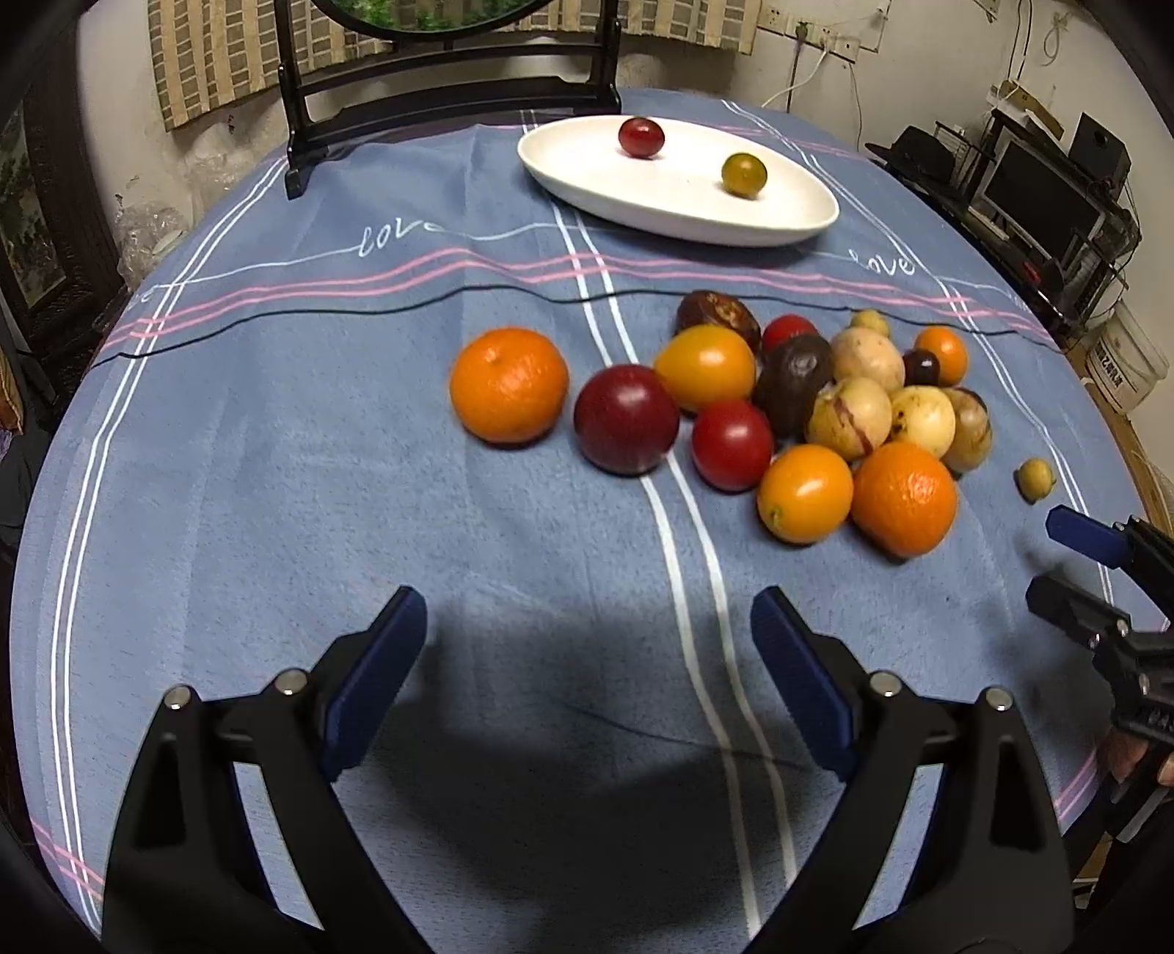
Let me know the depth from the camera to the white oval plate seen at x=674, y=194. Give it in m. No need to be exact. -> 0.30 metres
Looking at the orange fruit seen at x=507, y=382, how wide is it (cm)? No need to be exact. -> 4 centimetres
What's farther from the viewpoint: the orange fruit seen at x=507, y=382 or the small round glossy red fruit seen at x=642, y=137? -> The small round glossy red fruit
